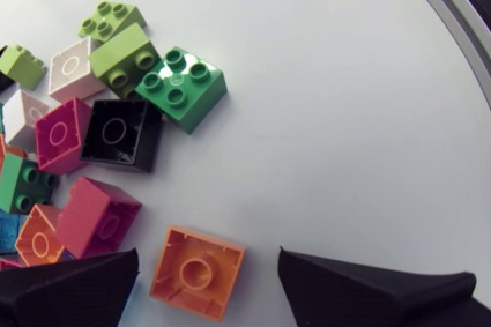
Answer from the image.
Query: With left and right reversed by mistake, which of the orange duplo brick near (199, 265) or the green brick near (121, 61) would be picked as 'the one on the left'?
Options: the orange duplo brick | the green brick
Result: the orange duplo brick
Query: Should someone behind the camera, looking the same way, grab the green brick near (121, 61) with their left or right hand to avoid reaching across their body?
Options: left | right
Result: left
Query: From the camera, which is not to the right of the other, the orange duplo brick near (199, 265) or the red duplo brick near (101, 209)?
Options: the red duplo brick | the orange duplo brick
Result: the red duplo brick
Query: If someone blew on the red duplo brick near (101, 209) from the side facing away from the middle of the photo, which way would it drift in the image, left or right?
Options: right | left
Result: right
